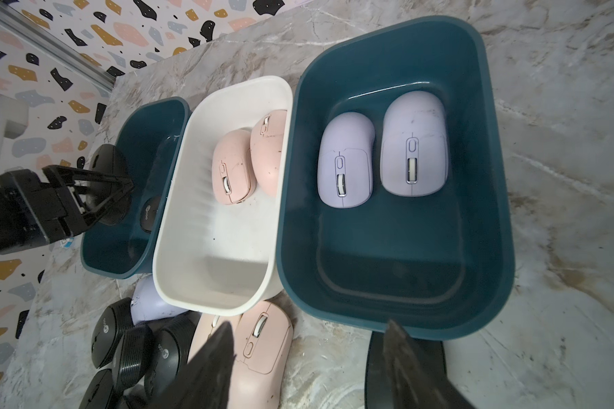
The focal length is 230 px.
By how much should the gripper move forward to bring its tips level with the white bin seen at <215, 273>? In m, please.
0.167m or so.

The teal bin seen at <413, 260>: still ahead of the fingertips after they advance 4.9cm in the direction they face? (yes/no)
Yes.

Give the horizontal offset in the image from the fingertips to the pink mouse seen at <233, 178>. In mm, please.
Something like 99mm to the left.

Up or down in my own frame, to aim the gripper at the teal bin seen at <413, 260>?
Move the gripper down.

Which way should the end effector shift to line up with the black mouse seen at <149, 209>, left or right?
Pretty sure it's left.

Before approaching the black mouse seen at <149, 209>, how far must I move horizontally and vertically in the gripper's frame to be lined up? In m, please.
Go 0.240m to the left and 0.071m down.

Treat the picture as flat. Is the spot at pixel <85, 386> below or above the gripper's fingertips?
In the picture, the spot at pixel <85, 386> is below the gripper's fingertips.

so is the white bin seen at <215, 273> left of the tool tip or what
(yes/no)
Yes.

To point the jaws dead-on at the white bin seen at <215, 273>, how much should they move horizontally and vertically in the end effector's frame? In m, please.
You'd move 0.124m to the left and 0.122m down.

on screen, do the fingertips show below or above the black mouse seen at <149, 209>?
In the photo, the fingertips are below the black mouse seen at <149, 209>.

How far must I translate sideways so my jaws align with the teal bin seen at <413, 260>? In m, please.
0.094m to the right, approximately.

